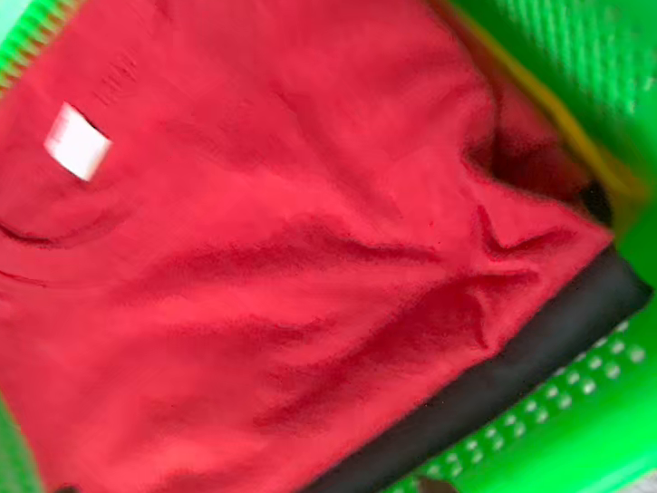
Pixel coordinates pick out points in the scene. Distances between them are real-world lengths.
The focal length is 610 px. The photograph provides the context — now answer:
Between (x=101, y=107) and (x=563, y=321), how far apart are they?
8.11 inches

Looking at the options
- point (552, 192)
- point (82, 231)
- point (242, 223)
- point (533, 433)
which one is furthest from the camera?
point (82, 231)

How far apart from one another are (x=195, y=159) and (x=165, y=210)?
0.088ft

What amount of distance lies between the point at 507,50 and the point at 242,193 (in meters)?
0.114

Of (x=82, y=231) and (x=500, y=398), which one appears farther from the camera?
(x=82, y=231)

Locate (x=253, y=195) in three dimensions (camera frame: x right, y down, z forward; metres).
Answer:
(-0.033, -0.021, 0.252)

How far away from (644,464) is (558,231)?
0.197 feet

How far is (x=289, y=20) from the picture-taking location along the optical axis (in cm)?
24.0

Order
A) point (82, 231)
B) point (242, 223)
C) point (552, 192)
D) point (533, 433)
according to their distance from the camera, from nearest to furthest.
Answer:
point (533, 433) < point (552, 192) < point (242, 223) < point (82, 231)

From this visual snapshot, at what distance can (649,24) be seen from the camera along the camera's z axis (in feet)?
0.529

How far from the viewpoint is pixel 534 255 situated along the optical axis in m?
0.195

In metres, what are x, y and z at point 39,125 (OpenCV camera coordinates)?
(-0.143, -0.056, 0.278)

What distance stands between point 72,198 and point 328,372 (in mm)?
151

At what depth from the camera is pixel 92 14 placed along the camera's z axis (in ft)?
0.836

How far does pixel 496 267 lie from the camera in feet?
0.675

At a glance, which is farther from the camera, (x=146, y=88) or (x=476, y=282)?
(x=146, y=88)

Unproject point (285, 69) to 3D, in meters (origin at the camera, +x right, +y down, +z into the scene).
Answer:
(-0.019, -0.068, 0.243)

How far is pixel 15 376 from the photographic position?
0.309 meters

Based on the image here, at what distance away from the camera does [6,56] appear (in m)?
0.260

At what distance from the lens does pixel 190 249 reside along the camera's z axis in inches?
10.41

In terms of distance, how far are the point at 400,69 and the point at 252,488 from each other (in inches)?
6.12

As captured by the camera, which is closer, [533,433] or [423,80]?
[533,433]

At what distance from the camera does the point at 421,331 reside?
217 mm
